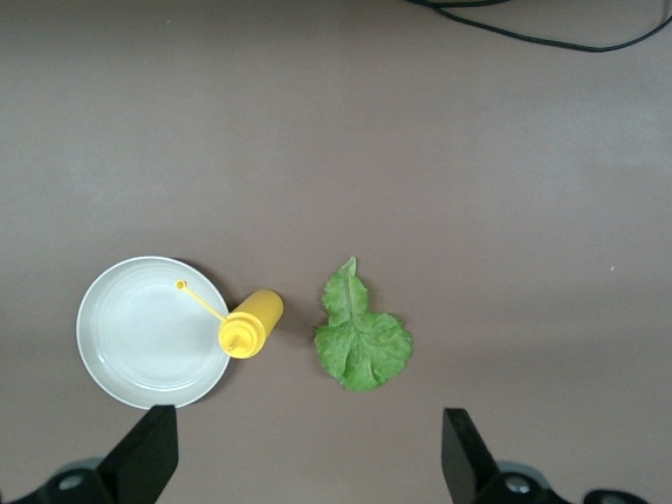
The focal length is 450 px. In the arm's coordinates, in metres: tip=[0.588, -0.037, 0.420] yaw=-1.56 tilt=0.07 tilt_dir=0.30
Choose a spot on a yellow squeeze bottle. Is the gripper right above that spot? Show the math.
Yellow squeeze bottle: pixel (245, 328)
Where the gripper would land: (338, 284)
Error right in the picture ≈ -0.087 m
Error up in the picture ≈ -0.026 m
Picture right, in the arm's axes = (cos(yaw), sin(yaw)) = (cos(-1.56), sin(-1.56)) = (0.011, -1.000)
Picture up, in the arm's axes = (-sin(yaw), cos(yaw)) = (1.000, 0.011)
Move = error right · picture right + error up · picture up = -0.087 · (0.011, -1.000) + (-0.026) · (1.000, 0.011) = (-0.027, 0.087) m
Goal = tip + move = (0.588, -0.037) + (-0.027, 0.087) = (0.561, 0.050) m
Length of the move = √((-0.027)² + 0.087²) = 0.091 m
Lined up (within 0.02 m)? 0.091 ≥ 0.02, so no
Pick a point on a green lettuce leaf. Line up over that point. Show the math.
Green lettuce leaf: pixel (365, 346)
Where the gripper would land: (338, 284)
Error right in the picture ≈ 0.034 m
Error up in the picture ≈ -0.079 m
Picture right, in the arm's axes = (cos(yaw), sin(yaw)) = (cos(-1.56), sin(-1.56)) = (0.011, -1.000)
Picture up, in the arm's axes = (-sin(yaw), cos(yaw)) = (1.000, 0.011)
Move = error right · picture right + error up · picture up = 0.034 · (0.011, -1.000) + (-0.079) · (1.000, 0.011) = (-0.079, -0.035) m
Goal = tip + move = (0.588, -0.037) + (-0.079, -0.035) = (0.509, -0.072) m
Length of the move = √((-0.079)² + (-0.035)²) = 0.086 m
Lined up to begin with (within 0.02 m)? 0.086 ≥ 0.02, so no
